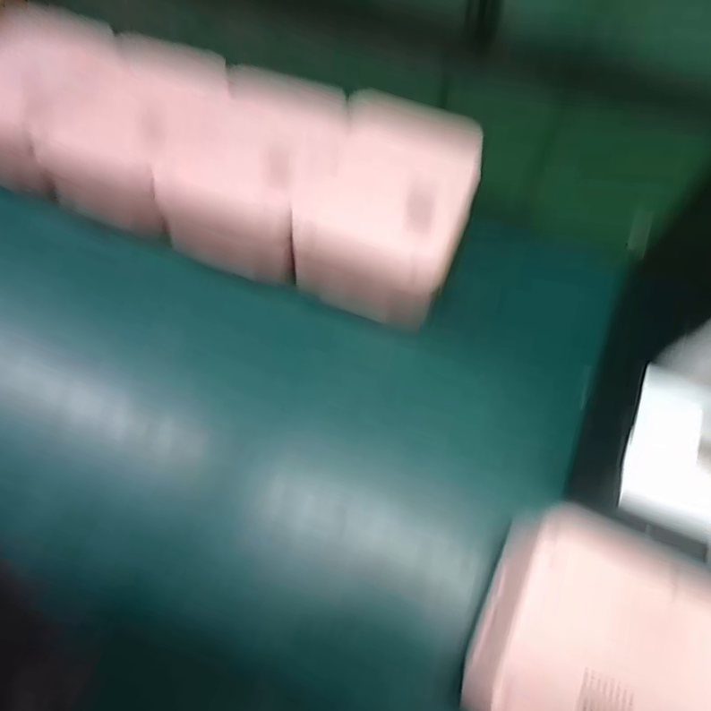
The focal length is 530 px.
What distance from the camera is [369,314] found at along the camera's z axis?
1.207 ft

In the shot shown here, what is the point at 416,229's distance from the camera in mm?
331

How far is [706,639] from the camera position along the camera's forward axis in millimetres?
249

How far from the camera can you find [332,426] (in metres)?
0.591

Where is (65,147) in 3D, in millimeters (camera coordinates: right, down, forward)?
(-206, -148, 379)

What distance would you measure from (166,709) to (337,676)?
0.133 m

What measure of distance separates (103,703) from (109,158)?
38.1 cm

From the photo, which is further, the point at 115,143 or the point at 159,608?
the point at 115,143

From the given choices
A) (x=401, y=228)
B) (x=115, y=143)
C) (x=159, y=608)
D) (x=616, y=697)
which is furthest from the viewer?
(x=115, y=143)

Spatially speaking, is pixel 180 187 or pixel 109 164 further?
pixel 109 164

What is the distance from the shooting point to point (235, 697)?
39.5 cm

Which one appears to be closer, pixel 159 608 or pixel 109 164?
pixel 159 608

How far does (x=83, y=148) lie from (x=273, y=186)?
162 millimetres

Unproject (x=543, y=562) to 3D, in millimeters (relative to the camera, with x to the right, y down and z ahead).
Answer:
(88, 98, 251)

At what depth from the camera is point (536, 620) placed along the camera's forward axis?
0.243 metres

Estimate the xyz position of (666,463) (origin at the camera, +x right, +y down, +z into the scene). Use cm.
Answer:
(14.8, 5.1, 25.3)

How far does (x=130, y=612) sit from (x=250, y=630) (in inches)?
3.90

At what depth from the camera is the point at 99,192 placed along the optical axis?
1.365 ft

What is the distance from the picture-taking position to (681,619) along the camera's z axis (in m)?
0.252

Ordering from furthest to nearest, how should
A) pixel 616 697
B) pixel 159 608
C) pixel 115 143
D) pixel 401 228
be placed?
pixel 115 143
pixel 159 608
pixel 401 228
pixel 616 697

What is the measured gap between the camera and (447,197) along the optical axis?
341mm

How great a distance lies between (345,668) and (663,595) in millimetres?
277

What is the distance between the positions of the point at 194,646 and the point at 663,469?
0.332 meters
